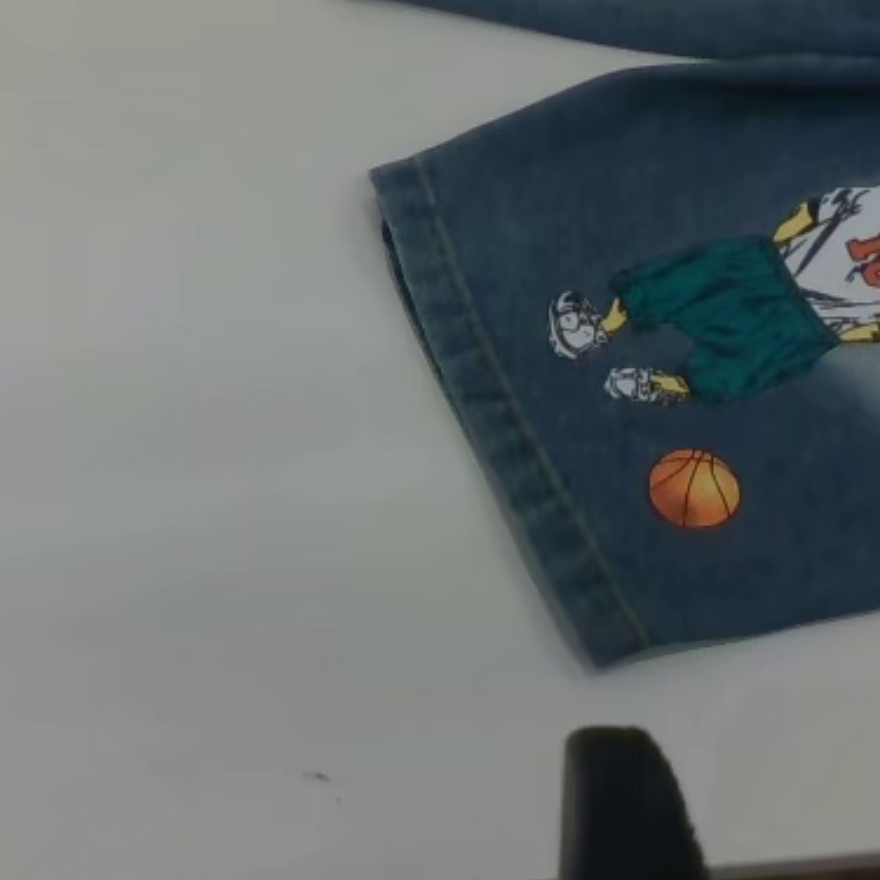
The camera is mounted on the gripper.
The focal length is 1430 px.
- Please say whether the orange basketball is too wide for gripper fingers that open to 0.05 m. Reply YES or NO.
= NO
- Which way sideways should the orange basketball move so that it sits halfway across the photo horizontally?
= left
